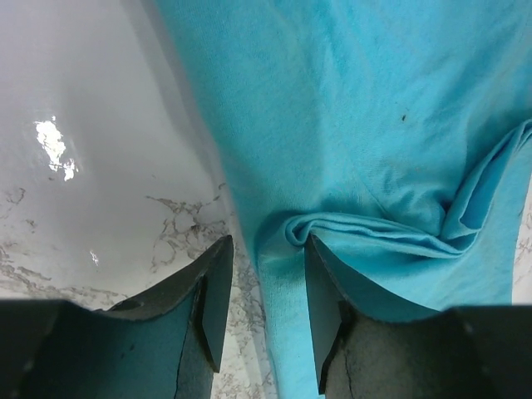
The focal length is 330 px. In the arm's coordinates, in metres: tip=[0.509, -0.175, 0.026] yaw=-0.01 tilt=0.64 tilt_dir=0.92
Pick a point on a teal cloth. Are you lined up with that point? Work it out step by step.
Teal cloth: pixel (366, 120)
Spot straight below the gripper: (267, 241)
Error right in the picture ≈ 0.048 m
Error up in the picture ≈ 0.051 m
Picture right, in the arm's axes = (cos(yaw), sin(yaw)) = (cos(-0.01), sin(-0.01)) = (1.000, -0.010)
Picture up, in the arm's axes = (-sin(yaw), cos(yaw)) = (0.010, 1.000)
Move = error right × picture right + error up × picture up = 0.048 × (1.000, -0.010) + 0.051 × (0.010, 1.000) = (0.049, 0.051) m
Target = tip + move = (0.509, -0.175) + (0.049, 0.051) = (0.558, -0.124) m
Length of the move = √(0.049² + 0.051²) = 0.071 m
Lined up (within 0.02 m)? 0.071 ≥ 0.02, so no
